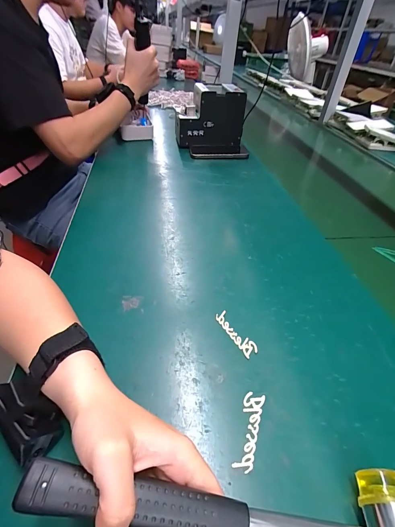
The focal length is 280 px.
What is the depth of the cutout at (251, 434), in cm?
24.6
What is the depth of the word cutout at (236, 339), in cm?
32.3
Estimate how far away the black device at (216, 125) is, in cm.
76.6
